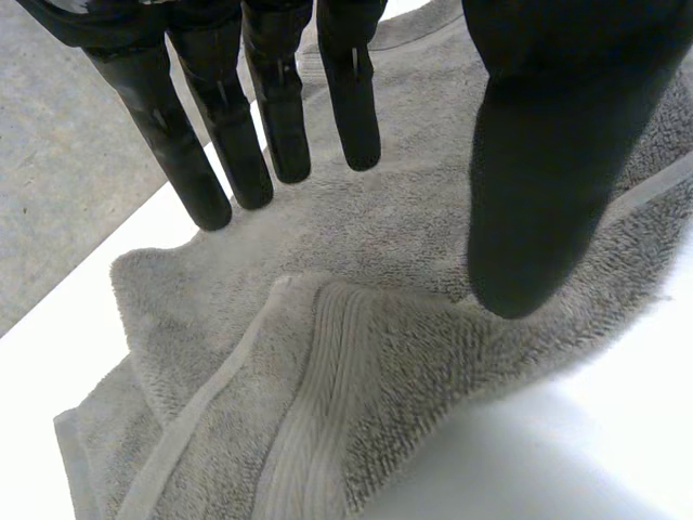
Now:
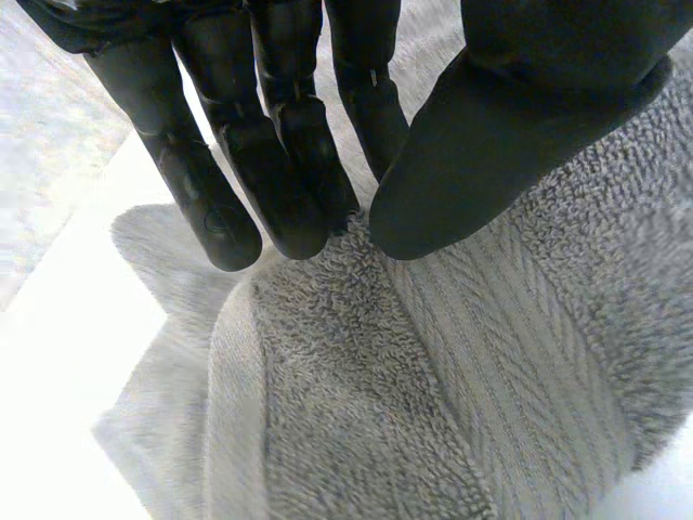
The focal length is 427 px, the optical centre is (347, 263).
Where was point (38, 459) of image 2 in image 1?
[21, 439]
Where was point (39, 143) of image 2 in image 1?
[98, 170]
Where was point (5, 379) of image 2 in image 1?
[18, 363]
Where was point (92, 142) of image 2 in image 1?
[141, 175]
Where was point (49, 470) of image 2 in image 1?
[26, 450]
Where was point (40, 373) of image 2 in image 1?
[46, 364]
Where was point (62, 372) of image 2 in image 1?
[62, 368]
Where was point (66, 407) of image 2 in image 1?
[56, 399]
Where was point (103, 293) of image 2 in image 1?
[113, 307]
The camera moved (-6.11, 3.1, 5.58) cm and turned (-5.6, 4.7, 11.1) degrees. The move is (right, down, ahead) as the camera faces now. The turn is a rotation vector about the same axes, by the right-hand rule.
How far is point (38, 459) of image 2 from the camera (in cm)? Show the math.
Same point in image 1: (21, 439)
Lens distortion: small
With the camera's turn undone = (21, 439) rotated by (5.6, -4.7, -11.1) degrees = (16, 465)
Shift in x = 16 − 38 = -22 px
Pixels from centre = 16 − 347 = -331 px
Depth = (focal length × move right − pixels from centre × move ahead) ÷ shift = (427 × (-6.11) − (-331) × 5.58) ÷ (-22) = (-2608.97 − (-1846.98)) ÷ (-22) = -761.99 ÷ (-22) = 34.6 cm
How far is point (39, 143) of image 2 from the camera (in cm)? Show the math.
Same point in image 1: (98, 170)
Lens distortion: small
With the camera's turn undone = (98, 170) rotated by (5.6, -4.7, -11.1) degrees = (24, 177)
Shift in y = 177 − 143 = 34 px
Pixels from centre = 177 − 263 = -86 px
Depth = (focal length × move down − pixels from centre × move ahead) ÷ shift = (427 × 3.1 − (-86) × 5.58) ÷ 34 = (1323.7 − (-479.88)) ÷ 34 = 1803.58 ÷ 34 = 53.0 cm
